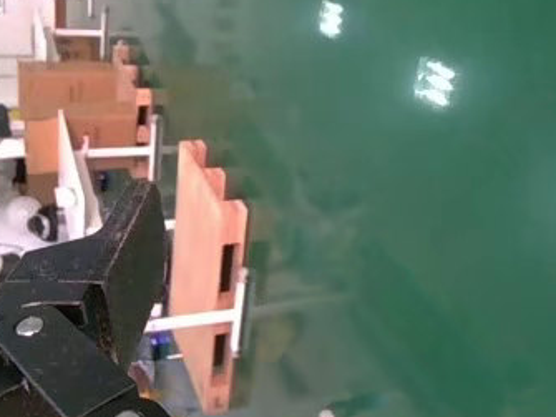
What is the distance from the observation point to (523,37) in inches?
22.47

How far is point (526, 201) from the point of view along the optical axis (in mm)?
591

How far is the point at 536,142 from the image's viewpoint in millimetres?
571

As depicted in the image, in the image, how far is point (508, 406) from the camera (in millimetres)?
645
